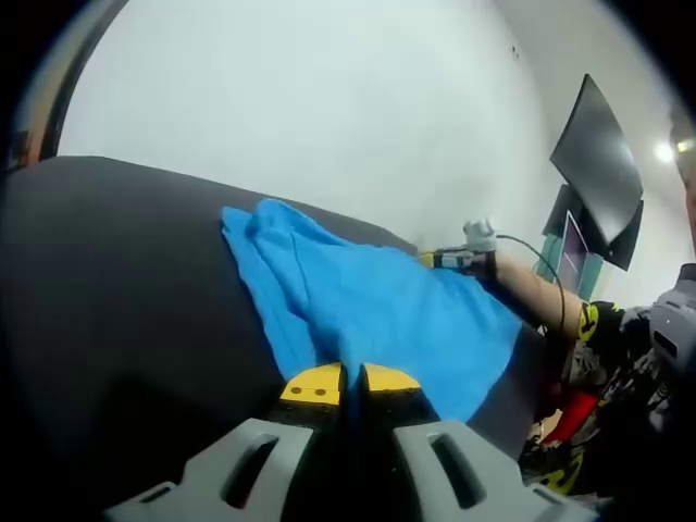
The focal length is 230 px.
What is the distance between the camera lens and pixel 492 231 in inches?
15.76

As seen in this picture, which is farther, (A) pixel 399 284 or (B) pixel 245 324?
(A) pixel 399 284

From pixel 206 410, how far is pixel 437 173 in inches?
40.25

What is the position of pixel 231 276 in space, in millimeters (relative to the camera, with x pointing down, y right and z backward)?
(11, -93, -158)

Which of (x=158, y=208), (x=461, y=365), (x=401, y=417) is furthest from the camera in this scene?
(x=158, y=208)

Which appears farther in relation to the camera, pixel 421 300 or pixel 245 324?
pixel 421 300

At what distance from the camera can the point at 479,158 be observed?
0.974 metres

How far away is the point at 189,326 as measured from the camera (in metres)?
0.099

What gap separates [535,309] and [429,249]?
0.740 metres

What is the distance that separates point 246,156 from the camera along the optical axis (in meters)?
0.515

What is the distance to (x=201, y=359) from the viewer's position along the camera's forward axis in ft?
0.285

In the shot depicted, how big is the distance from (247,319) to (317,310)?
46 millimetres

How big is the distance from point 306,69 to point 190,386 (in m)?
0.700

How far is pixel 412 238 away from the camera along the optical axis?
39.86 inches

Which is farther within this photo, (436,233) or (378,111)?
(436,233)

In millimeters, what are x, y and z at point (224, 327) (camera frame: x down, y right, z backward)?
(37, -73, -112)

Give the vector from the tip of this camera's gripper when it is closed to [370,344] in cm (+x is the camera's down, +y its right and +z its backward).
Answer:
(0.2, 1.4, -1.6)

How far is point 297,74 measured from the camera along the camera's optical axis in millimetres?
455

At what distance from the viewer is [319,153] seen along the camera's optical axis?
2.027ft

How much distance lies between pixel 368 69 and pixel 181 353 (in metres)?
0.794

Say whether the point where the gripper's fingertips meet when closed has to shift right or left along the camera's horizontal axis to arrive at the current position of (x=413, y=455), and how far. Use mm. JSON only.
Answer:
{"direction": "right", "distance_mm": 19}

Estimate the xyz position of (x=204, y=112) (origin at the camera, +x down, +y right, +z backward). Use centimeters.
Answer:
(-37.1, -36.7, -39.3)

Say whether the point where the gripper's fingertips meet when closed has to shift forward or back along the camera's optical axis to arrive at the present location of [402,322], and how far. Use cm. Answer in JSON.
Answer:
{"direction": "forward", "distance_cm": 5.8}

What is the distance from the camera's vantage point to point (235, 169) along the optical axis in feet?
1.699

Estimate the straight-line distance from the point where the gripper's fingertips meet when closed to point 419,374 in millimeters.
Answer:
51

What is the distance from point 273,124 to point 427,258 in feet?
1.701

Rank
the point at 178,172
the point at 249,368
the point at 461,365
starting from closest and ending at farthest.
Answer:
the point at 249,368
the point at 461,365
the point at 178,172
